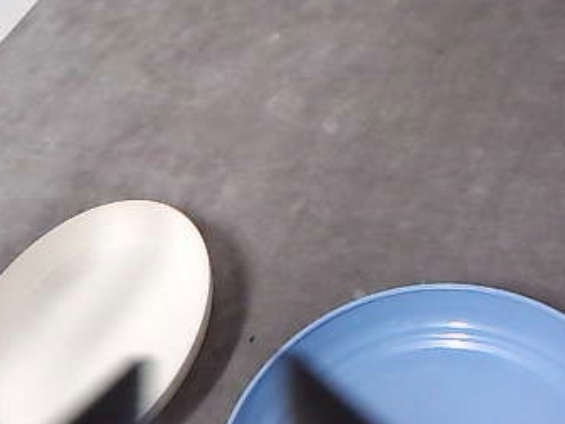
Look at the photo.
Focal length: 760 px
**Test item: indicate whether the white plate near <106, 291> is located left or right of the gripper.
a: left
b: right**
a

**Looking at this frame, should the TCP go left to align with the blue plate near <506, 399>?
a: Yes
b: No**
b

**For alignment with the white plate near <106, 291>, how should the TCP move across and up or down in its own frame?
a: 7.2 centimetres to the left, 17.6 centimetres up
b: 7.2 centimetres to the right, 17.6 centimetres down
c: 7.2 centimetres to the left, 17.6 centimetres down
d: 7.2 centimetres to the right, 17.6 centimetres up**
c

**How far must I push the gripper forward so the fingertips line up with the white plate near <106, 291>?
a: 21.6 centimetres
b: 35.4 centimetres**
b

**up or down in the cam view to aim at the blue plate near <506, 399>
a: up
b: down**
b

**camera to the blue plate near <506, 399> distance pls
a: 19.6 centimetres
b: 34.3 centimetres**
b

